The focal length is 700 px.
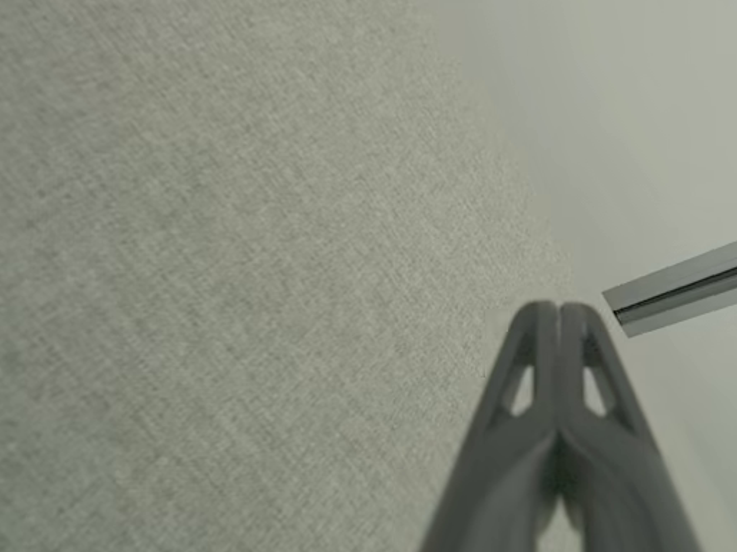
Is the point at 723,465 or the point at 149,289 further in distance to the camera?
the point at 723,465

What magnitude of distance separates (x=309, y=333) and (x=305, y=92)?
9.2cm

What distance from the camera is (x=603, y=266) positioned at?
0.722m

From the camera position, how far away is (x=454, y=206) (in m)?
0.303

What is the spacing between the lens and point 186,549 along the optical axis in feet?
0.542

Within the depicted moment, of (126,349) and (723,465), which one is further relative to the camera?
(723,465)

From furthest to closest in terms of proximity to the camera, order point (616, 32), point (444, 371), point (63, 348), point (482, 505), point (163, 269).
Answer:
1. point (616, 32)
2. point (444, 371)
3. point (163, 269)
4. point (63, 348)
5. point (482, 505)

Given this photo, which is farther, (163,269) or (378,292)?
(378,292)

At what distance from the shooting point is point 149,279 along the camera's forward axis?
0.607ft

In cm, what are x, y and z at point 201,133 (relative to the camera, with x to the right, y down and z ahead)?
(-4.4, -3.9, 21.4)

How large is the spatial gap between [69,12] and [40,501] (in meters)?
0.119

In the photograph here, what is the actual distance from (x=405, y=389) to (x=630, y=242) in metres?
0.538

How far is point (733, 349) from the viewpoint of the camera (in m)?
0.708

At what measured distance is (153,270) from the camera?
0.611ft

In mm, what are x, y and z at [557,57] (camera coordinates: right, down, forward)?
(176, -209, 648)

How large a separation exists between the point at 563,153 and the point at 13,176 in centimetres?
59.0

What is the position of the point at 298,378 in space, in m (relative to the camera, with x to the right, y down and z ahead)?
(-0.018, 0.028, 0.204)

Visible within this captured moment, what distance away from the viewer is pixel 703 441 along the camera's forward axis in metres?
0.773

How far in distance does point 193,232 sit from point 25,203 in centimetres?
3.9

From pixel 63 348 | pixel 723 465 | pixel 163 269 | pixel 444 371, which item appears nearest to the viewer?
pixel 63 348

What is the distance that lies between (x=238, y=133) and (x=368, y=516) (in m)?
0.117

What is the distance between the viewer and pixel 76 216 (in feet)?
0.585

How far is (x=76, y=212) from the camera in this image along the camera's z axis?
0.587ft
